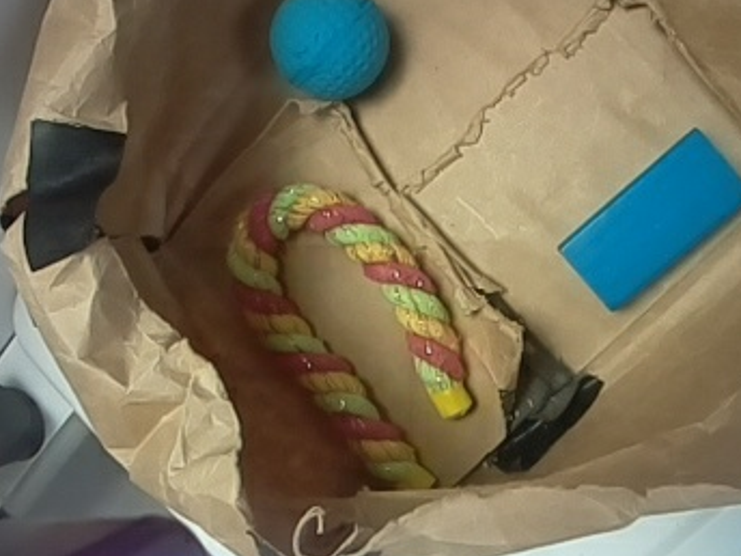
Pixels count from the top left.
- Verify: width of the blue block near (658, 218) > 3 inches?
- No
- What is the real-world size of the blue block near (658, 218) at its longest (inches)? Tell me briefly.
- Looks like 2.5 inches.
